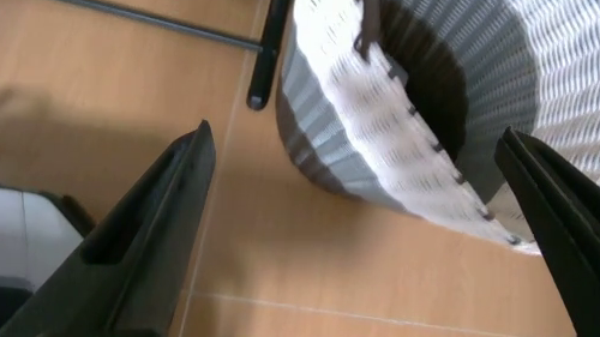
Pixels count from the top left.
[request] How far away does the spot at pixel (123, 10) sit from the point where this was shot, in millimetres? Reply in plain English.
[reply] The spot at pixel (123, 10) is at a depth of 730 mm.
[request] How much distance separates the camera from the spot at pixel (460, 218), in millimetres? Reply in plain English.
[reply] The spot at pixel (460, 218) sits 360 mm from the camera.
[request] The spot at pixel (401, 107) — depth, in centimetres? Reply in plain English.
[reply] Seen from the camera, the spot at pixel (401, 107) lies at a depth of 32.6 cm.
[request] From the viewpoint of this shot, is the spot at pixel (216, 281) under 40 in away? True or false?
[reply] true
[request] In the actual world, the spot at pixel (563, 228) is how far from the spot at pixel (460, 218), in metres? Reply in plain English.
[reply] Between the spot at pixel (563, 228) and the spot at pixel (460, 218), the distance is 0.234 m.
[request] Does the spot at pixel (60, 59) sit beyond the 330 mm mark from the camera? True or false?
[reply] true
